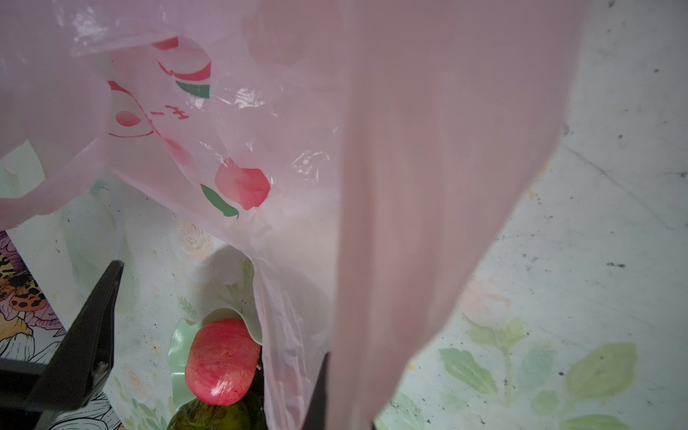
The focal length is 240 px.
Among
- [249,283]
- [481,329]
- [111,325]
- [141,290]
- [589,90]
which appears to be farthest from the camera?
[141,290]

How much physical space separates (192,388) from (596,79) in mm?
326

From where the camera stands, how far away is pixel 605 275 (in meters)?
0.15

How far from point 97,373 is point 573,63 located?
0.33 m

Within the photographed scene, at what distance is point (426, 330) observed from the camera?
0.689 ft

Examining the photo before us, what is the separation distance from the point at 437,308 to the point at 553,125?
142mm

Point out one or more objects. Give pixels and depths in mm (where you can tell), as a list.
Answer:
- pink-red ball [224, 361]: 184 mm
- film [410, 148]

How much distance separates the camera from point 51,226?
1.423 feet

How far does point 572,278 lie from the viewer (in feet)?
0.53

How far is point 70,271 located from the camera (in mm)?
452

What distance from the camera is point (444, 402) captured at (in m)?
0.22

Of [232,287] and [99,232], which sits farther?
[99,232]

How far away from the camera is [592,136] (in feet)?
0.46

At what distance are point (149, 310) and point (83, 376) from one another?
27.9cm

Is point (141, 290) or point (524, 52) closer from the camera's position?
point (524, 52)

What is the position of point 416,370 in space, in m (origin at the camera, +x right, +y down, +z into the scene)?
(0.075, 0.125, 0.225)

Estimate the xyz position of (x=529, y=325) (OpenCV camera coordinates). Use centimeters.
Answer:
(14.4, 6.8, 18.0)

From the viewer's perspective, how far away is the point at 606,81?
0.13 metres
